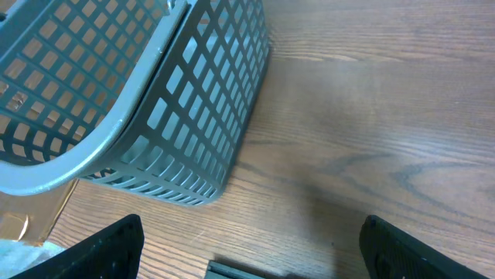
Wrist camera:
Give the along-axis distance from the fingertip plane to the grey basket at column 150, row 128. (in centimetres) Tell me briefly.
The grey basket: 11.2 centimetres.
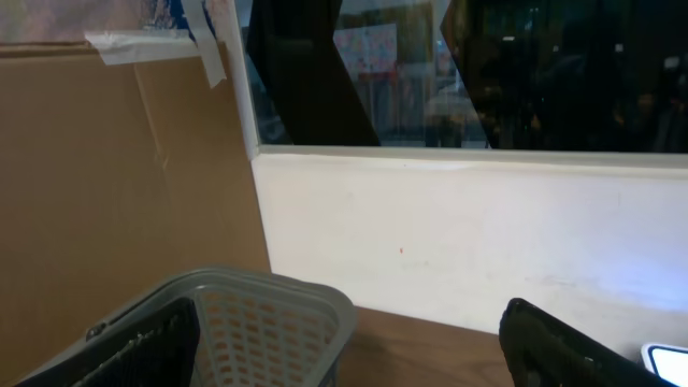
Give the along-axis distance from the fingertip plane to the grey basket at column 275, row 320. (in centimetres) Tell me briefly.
The grey basket: 28.9 centimetres.
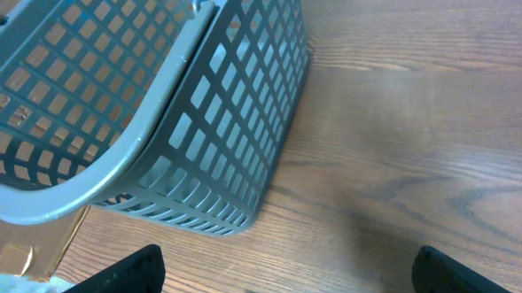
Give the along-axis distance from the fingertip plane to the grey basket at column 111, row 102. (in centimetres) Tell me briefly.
The grey basket: 33.9 centimetres.
